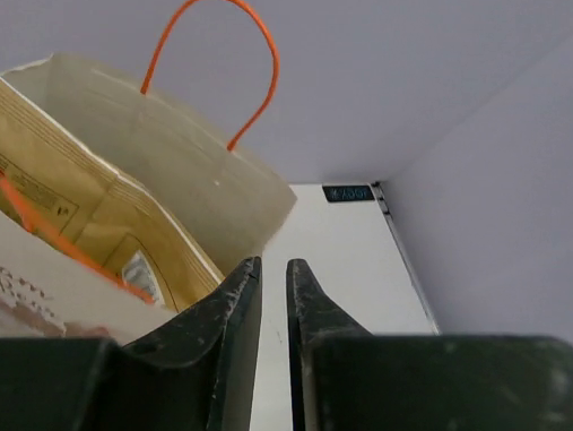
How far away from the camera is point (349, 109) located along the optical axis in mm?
577

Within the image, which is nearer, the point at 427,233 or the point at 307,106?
the point at 307,106

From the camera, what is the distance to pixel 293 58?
0.464 meters

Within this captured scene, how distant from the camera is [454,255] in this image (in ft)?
2.368

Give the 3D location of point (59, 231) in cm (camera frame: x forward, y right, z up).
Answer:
(27.8, -14.2, -1.0)

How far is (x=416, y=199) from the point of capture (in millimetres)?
781

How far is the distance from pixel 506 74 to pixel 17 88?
59.6 cm

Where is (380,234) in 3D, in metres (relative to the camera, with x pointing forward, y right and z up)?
(0.759, 0.161, -0.033)

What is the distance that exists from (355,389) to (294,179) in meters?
0.681

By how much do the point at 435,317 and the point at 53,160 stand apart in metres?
0.655

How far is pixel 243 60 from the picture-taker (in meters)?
0.446

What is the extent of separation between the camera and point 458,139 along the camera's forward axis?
71.0 centimetres

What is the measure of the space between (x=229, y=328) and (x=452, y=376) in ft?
0.198

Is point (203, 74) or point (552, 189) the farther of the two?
point (552, 189)

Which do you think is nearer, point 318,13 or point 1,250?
point 1,250

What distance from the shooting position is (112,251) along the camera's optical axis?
28.7 cm

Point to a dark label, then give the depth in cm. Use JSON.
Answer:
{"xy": [346, 195], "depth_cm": 76.5}

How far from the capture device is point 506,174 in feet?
2.122
